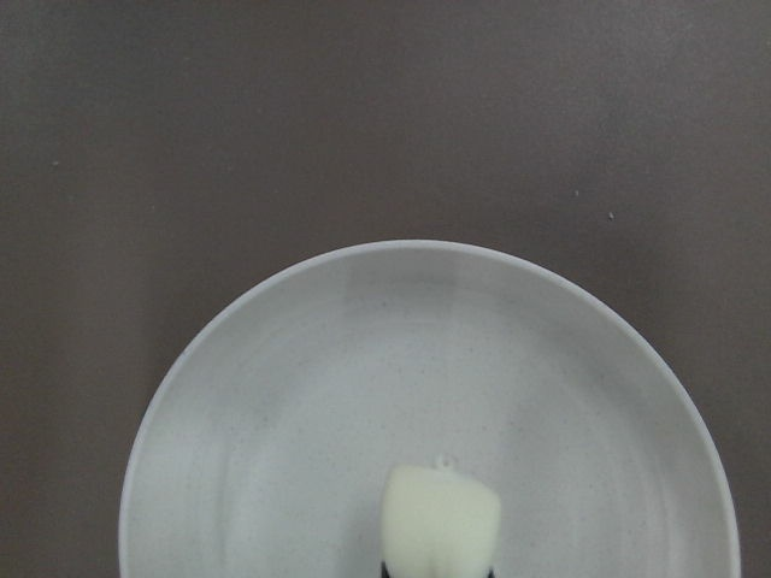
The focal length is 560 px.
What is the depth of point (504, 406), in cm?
20.0
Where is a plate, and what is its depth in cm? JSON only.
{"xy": [376, 355], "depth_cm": 20.7}
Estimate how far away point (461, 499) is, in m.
0.15
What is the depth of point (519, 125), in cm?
20.9
